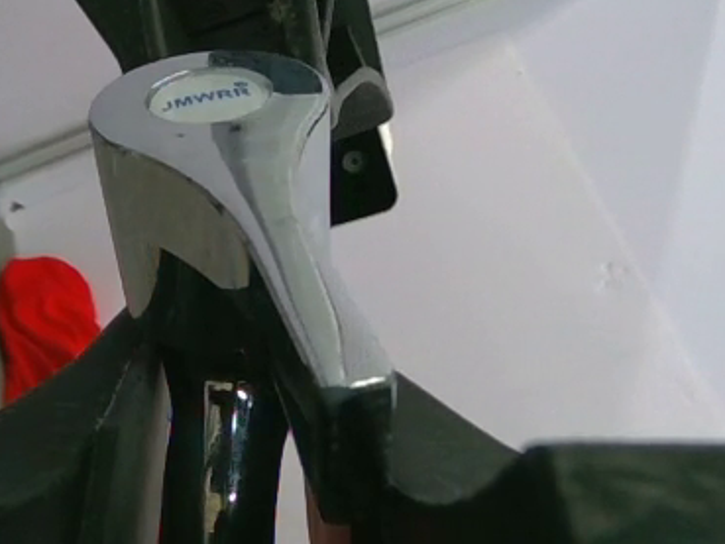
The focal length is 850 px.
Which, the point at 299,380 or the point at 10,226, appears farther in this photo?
the point at 10,226

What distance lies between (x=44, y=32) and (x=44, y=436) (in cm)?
80.6

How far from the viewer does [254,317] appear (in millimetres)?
90

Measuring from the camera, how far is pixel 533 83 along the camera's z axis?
93.9cm

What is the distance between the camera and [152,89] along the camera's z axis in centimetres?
10.2

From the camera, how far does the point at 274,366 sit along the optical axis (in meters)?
0.090

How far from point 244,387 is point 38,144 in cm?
91.7

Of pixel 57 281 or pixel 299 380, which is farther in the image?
pixel 57 281

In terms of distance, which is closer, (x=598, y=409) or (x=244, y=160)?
(x=244, y=160)

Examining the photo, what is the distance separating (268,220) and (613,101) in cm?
89.5

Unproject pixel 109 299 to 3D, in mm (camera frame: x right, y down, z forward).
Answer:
(-268, 30, 876)

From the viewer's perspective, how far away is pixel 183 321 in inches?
3.95

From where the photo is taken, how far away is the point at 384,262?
34.18 inches

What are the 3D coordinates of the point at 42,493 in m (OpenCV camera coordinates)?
(-0.023, 0.016, 0.061)

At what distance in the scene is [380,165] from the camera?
11.81 inches

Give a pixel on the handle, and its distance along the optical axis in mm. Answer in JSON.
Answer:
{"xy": [211, 169], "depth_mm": 91}

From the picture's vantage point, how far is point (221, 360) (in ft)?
0.333

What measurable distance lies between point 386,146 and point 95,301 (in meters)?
0.645
